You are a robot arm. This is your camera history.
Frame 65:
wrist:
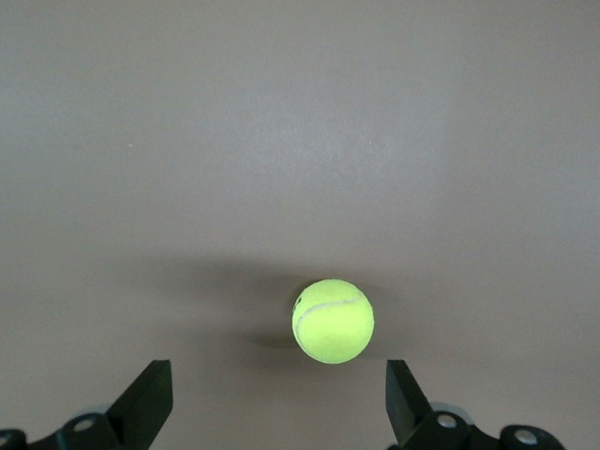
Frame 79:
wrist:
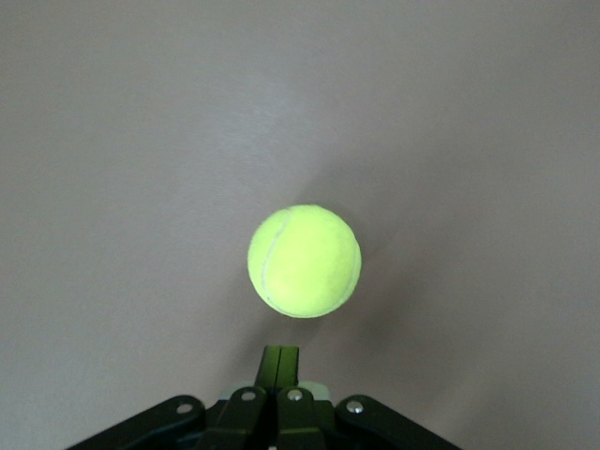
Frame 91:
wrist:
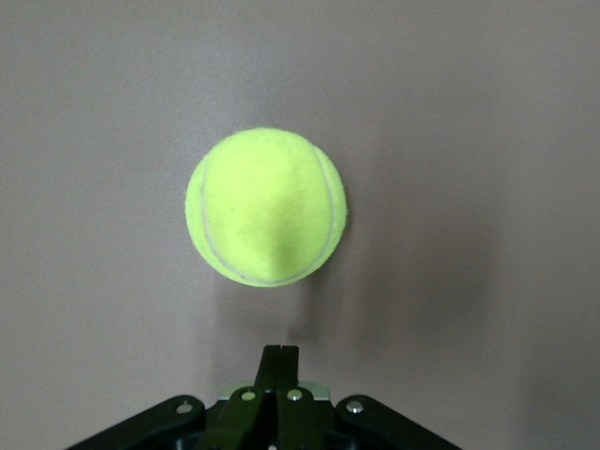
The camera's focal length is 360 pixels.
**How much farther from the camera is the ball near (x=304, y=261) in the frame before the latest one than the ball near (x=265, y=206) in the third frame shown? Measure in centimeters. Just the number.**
3.8

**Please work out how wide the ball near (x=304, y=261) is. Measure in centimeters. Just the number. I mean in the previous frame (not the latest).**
5.8

